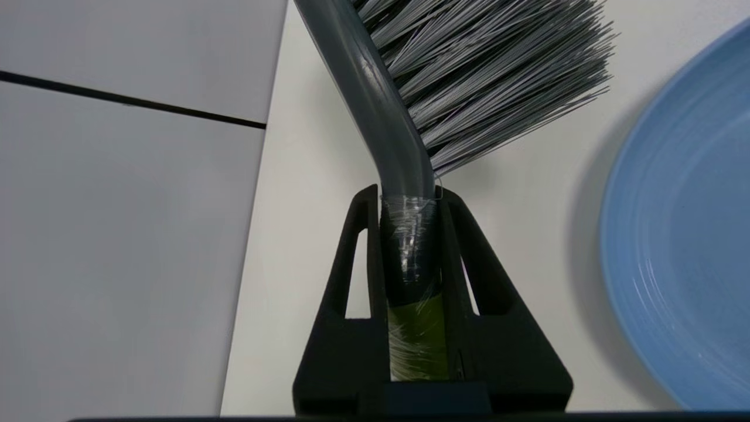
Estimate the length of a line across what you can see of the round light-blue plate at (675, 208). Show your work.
Physical size ~ 14.1 cm
Edge pixels: (675, 76), (675, 398)
Apparent size = 398 - 76 = 322 px
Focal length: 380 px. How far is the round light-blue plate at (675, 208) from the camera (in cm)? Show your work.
Distance from the camera = focal length * physical size / apparent size = 380 * 14.1 / 322 = 16.6 cm
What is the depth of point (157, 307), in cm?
28.8
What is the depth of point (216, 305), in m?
0.332
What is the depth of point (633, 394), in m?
0.196
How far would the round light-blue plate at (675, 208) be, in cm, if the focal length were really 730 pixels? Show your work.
Distance from the camera = focal length * physical size / apparent size = 730 * 14.1 / 322 = 32.0 cm
